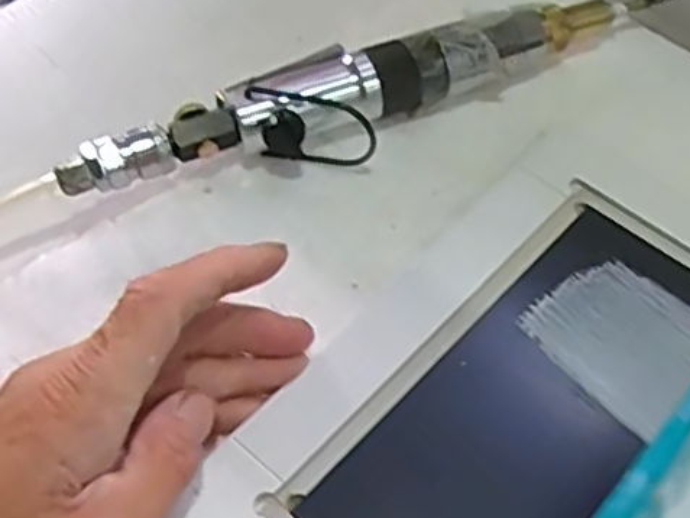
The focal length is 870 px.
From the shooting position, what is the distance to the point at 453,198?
38.9 centimetres

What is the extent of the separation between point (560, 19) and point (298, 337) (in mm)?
219

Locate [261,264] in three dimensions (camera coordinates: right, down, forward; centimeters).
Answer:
(-2.9, 0.2, 30.1)

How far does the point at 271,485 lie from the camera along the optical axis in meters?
0.308

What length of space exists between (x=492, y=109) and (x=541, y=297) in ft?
0.386

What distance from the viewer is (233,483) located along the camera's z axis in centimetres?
30.6

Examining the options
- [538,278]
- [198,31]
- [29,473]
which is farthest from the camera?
[198,31]

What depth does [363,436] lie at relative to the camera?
320 mm

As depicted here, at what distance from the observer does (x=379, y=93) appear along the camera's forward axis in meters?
0.406

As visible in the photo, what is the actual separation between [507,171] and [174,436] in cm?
19.6

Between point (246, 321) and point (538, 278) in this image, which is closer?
point (246, 321)

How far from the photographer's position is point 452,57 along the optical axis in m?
0.412

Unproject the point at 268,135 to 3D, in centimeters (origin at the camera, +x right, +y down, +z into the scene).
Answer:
(-3.4, -5.5, 39.7)

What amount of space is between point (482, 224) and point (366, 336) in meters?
0.076

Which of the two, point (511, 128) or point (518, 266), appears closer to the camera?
point (518, 266)

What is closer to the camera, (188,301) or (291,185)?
(188,301)

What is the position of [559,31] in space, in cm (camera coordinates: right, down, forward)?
(10.6, -11.3, 43.1)

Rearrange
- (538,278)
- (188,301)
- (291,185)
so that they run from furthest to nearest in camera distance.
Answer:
(291,185) → (538,278) → (188,301)

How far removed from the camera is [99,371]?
0.867ft

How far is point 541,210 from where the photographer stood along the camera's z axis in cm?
37.8

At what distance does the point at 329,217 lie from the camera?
0.388 m

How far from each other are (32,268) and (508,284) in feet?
0.659

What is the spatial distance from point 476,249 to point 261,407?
0.375ft
